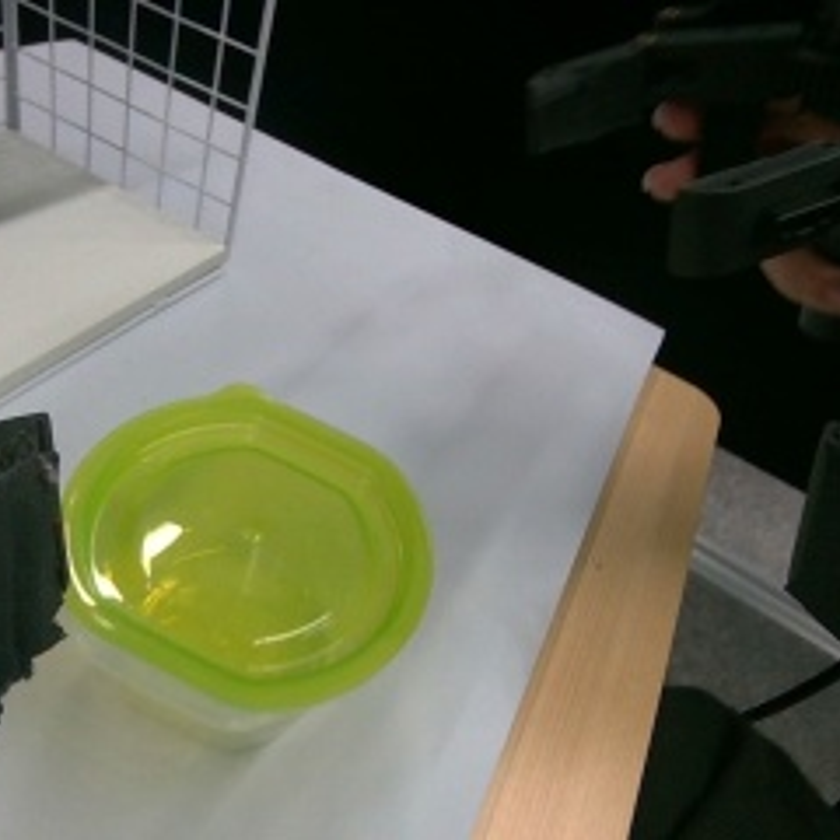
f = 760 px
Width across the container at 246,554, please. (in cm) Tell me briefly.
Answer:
A grasp on the container at 246,554 requires a jaw opening of about 10.1 cm.
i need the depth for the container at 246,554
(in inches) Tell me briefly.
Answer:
In camera coordinates, the container at 246,554 has a depth of 8.6 in.
